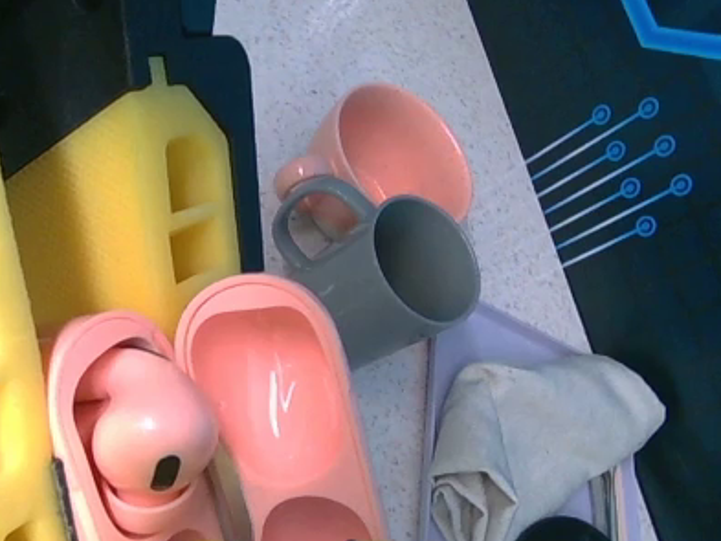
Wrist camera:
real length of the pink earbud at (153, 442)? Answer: That's around 2.2 centimeters.
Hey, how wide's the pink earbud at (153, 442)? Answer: Best guess: 1.5 centimeters.
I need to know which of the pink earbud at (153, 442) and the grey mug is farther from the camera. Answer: The grey mug, it's more distant.
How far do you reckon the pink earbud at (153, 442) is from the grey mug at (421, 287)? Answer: They're about 37.1 centimeters apart.
